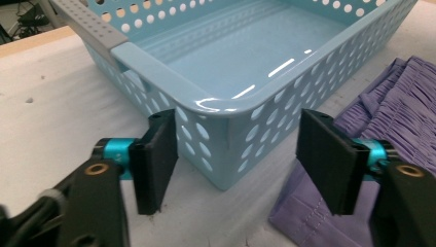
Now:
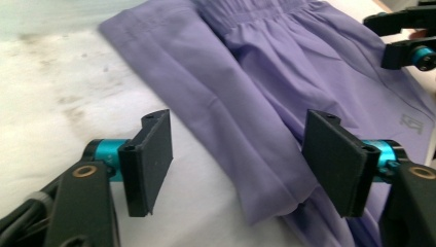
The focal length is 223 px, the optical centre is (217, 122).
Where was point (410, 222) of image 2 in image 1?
on the gripper
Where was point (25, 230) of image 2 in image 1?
on the gripper
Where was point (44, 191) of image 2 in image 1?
on the gripper
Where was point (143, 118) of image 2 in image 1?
on the gripper
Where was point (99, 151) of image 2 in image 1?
on the gripper
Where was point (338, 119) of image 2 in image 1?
on the gripper
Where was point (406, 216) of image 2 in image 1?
on the gripper
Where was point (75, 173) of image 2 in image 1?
on the gripper
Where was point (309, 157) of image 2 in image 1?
on the gripper
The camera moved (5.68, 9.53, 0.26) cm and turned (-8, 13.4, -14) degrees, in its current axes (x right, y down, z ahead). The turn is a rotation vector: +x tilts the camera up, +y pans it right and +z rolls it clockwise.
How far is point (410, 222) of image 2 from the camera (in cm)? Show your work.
Same point in image 1: it moves with the camera, so can't triangulate
Depth ≈ 5.5 cm
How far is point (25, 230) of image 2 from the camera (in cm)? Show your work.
Same point in image 1: it moves with the camera, so can't triangulate
Depth ≈ 5.5 cm
